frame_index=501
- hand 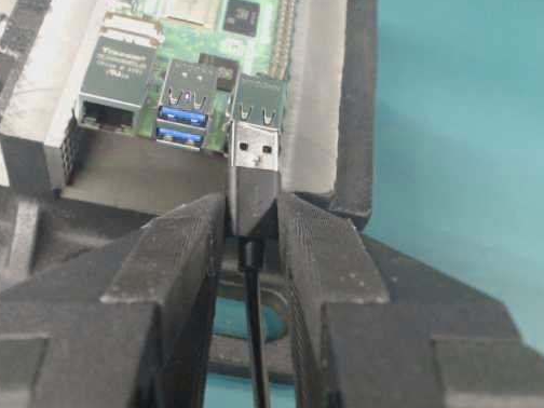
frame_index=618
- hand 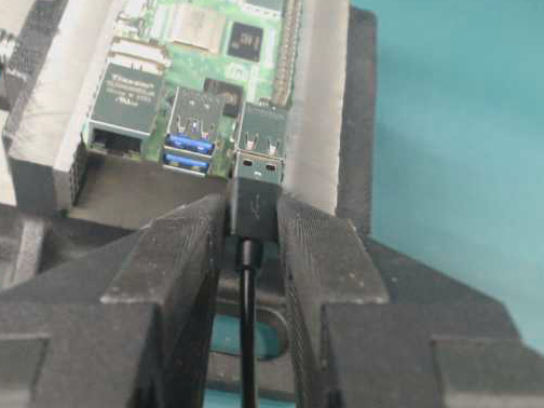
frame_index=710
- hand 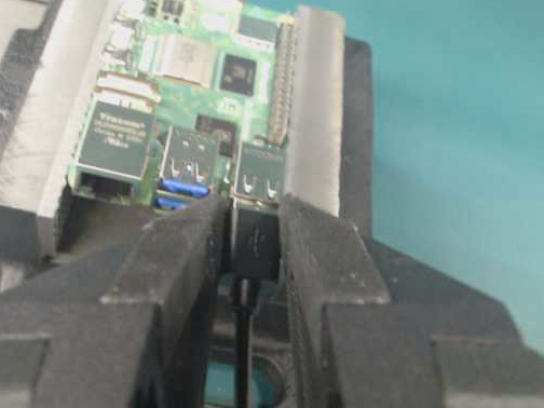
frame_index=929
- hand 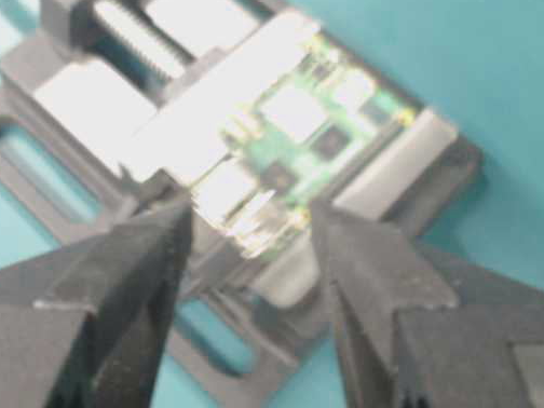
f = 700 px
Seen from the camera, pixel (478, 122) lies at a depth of 12 inches.
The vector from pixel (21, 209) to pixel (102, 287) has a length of 8 inches.
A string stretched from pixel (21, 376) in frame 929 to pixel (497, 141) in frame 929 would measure 10 inches.
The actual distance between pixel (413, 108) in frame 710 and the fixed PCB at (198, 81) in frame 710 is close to 5 inches.
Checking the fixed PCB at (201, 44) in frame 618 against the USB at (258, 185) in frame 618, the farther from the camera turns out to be the fixed PCB.
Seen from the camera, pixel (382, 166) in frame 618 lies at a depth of 11 inches.
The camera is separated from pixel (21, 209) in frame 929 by 11 inches.
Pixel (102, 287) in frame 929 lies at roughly 4 inches from the camera.
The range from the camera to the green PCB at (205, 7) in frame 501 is 8 inches.
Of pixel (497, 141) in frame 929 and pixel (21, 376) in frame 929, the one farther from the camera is pixel (497, 141) in frame 929.
